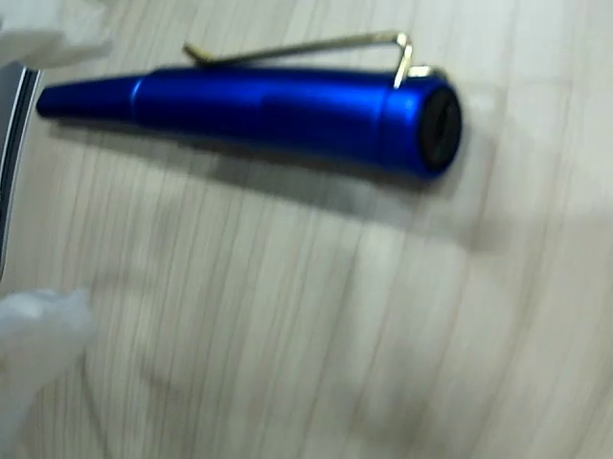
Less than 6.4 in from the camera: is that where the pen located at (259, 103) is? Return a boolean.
True
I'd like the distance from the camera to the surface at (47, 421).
6.5 in
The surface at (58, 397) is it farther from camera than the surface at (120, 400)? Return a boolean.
True
